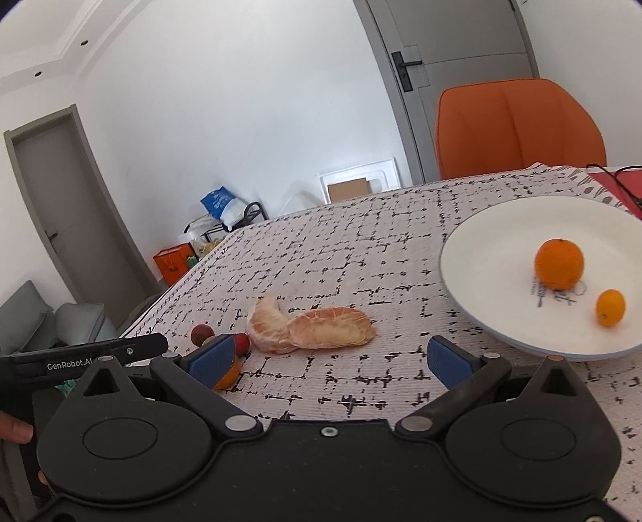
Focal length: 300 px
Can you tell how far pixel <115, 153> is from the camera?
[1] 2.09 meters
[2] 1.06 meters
[1] 2.09 meters
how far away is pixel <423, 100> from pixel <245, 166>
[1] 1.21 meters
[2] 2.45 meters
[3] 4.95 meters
[1] 1.21 meters
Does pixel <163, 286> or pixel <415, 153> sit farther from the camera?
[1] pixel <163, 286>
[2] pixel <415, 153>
[1] pixel <163, 286>
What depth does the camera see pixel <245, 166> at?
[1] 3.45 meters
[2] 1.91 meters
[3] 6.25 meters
[2] 1.91 meters
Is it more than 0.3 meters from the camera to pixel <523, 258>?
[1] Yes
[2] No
[2] No
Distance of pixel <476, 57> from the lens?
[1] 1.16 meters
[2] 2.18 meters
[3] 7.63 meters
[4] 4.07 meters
[1] 1.16 meters
